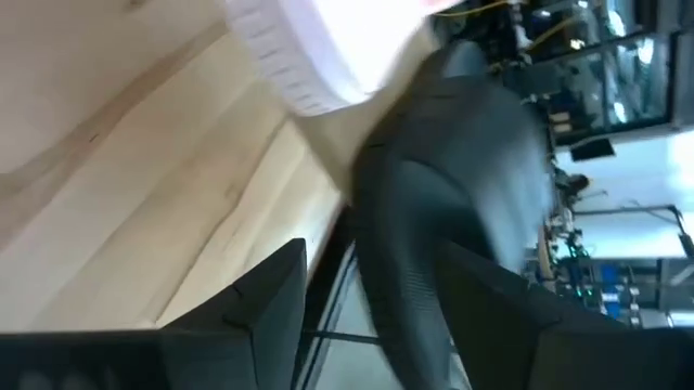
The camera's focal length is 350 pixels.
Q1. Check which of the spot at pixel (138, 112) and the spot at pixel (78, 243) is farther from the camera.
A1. The spot at pixel (138, 112).

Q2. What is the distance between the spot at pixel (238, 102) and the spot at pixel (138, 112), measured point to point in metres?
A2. Approximately 0.089 m.

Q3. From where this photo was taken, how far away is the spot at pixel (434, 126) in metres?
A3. Approximately 0.160 m.

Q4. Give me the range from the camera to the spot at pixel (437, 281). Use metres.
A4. Approximately 0.101 m.

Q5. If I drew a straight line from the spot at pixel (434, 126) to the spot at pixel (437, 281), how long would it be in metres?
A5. Approximately 0.082 m.

